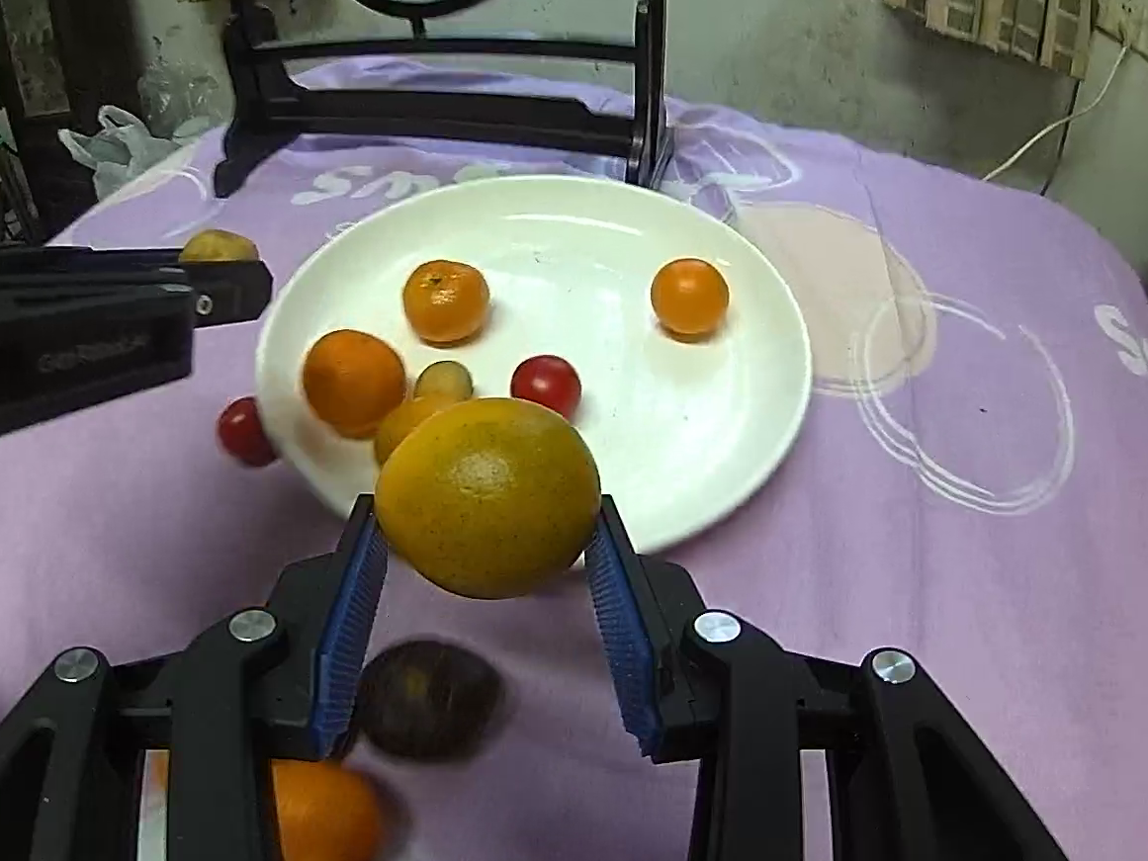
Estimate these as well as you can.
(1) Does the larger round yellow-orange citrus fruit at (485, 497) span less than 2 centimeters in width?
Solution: no
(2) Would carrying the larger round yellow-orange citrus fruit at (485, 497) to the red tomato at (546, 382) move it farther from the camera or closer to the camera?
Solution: farther
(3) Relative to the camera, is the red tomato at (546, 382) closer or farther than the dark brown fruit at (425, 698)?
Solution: farther
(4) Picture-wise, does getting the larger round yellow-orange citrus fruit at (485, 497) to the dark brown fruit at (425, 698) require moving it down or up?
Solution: down
